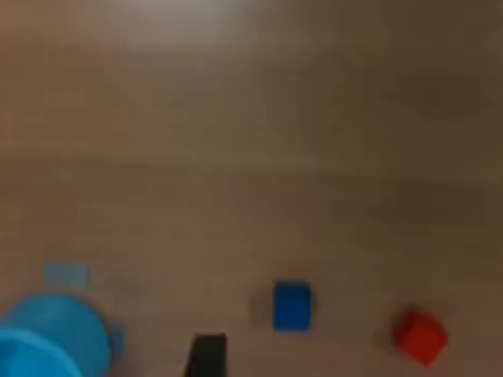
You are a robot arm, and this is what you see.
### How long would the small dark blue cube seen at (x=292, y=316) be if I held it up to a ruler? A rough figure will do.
At full length, the small dark blue cube seen at (x=292, y=316) measures close to 3 cm.

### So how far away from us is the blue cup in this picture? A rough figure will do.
Measured from the camera, the blue cup is 40 cm away.

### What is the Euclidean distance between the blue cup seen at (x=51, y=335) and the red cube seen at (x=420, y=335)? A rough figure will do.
Measured in 3D, the distance from the blue cup seen at (x=51, y=335) to the red cube seen at (x=420, y=335) is 24 cm.

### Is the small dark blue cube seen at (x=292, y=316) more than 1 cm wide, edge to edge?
Yep

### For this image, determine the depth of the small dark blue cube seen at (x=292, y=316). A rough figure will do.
The camera is separated from the small dark blue cube seen at (x=292, y=316) by 43 cm.

